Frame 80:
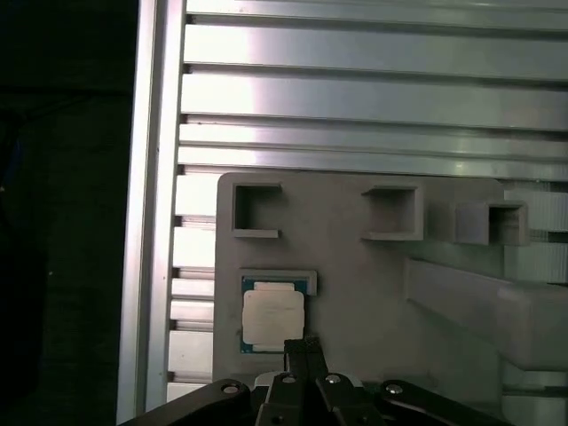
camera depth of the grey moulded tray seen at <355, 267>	10.4 inches
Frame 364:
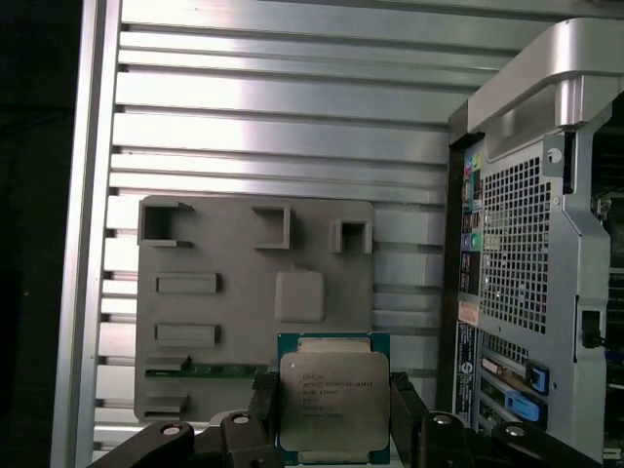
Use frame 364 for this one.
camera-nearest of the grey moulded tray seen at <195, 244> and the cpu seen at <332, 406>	the cpu
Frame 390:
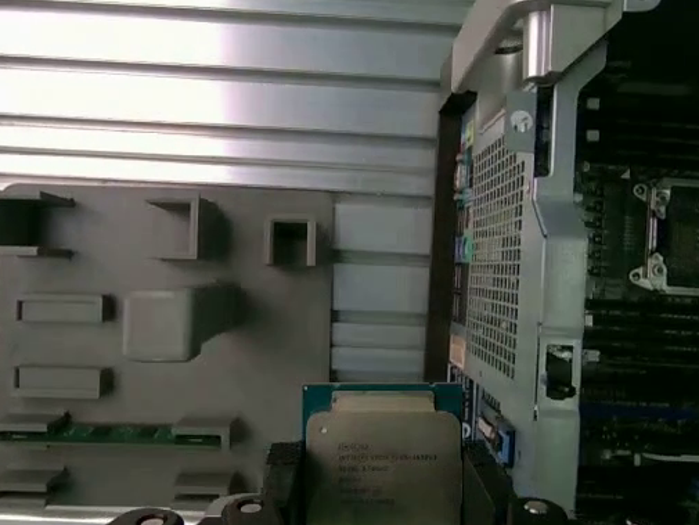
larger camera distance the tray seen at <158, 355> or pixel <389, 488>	the tray seen at <158, 355>
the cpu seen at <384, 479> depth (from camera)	5.9 inches
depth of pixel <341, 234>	14.6 inches
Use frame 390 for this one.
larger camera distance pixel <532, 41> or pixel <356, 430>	pixel <532, 41>
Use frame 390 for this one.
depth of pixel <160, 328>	8.7 inches
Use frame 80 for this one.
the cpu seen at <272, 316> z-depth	9.8 inches
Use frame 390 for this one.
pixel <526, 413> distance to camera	8.3 inches
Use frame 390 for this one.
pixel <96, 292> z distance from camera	14.1 inches
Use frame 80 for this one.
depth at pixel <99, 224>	43.4 inches
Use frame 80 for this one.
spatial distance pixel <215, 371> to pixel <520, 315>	8.2 inches
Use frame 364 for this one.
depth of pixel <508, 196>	11.2 inches
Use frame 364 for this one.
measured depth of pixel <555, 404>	8.5 inches
